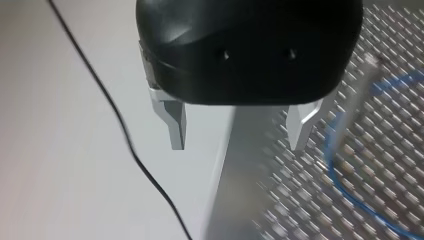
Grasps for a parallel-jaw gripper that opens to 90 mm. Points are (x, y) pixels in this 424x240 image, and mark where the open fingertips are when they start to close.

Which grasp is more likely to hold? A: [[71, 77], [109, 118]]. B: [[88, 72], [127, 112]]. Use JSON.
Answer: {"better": "B", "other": "slips"}

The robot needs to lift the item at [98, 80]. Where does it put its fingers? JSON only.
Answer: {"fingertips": [[95, 98], [117, 85]]}

